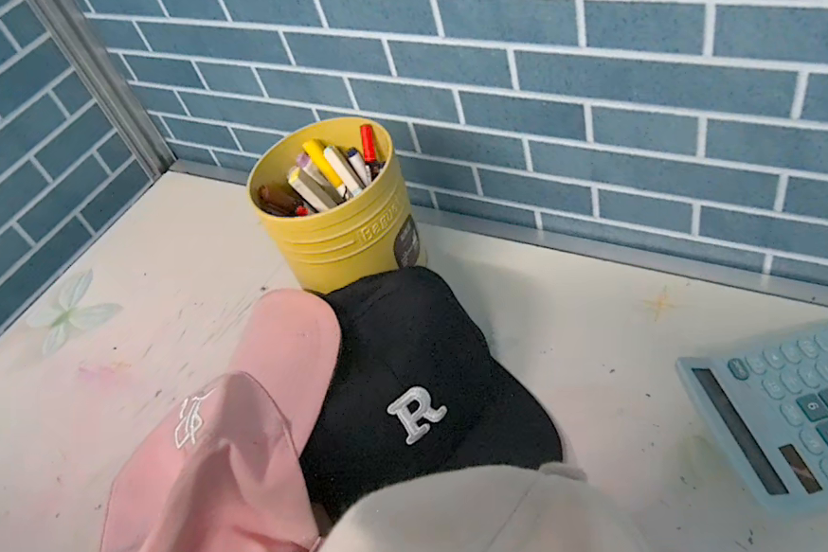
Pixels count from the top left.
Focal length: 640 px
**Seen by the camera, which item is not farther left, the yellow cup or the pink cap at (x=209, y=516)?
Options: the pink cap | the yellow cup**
the yellow cup

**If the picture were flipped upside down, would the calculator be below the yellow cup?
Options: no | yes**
no

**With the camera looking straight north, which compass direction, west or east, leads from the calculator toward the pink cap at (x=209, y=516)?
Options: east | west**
west

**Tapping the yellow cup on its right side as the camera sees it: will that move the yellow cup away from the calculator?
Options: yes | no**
yes

